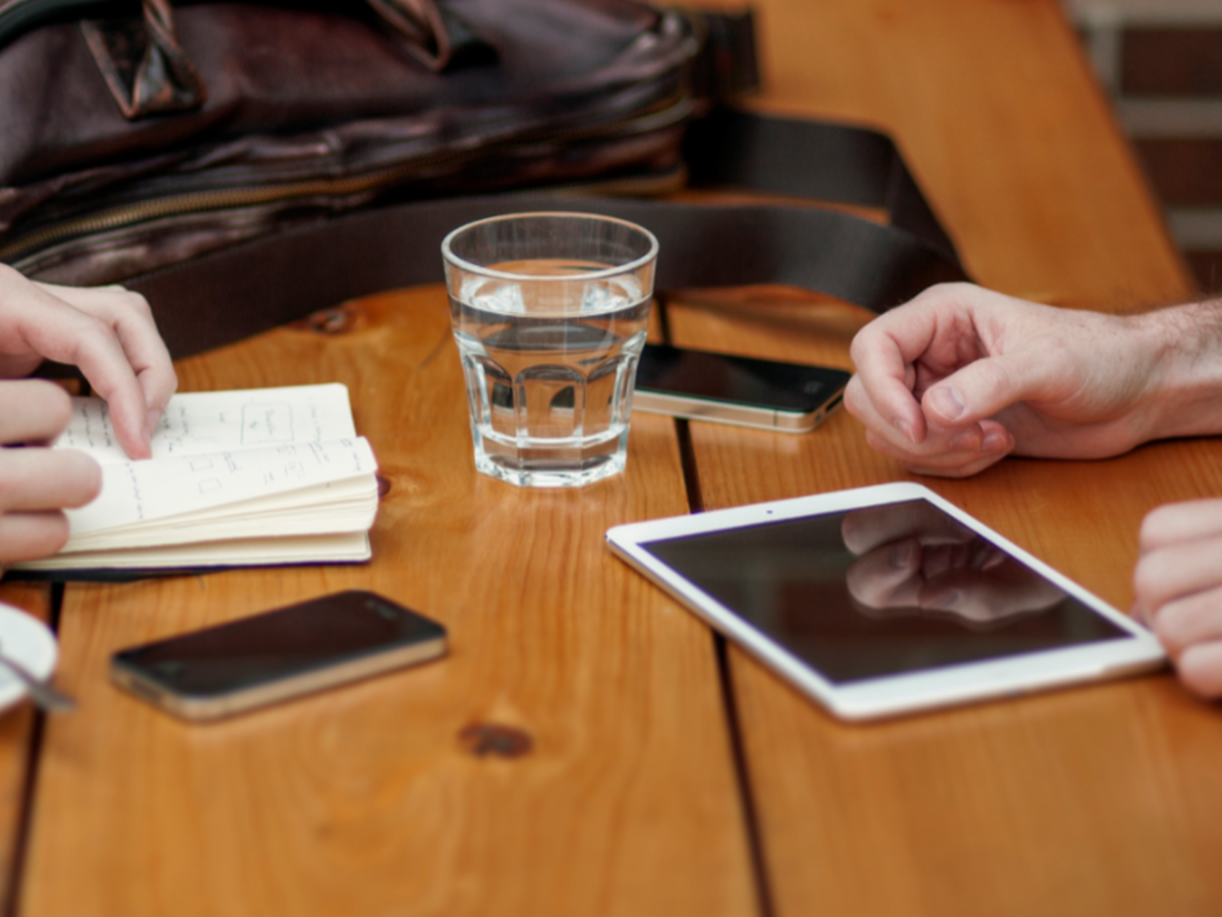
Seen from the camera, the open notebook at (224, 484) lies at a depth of 971 millimeters.
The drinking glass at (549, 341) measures 75 millimeters across.
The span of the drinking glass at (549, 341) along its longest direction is 110 millimeters.
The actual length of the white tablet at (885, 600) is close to 201 millimeters.
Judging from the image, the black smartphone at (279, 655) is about 112 millimeters long.
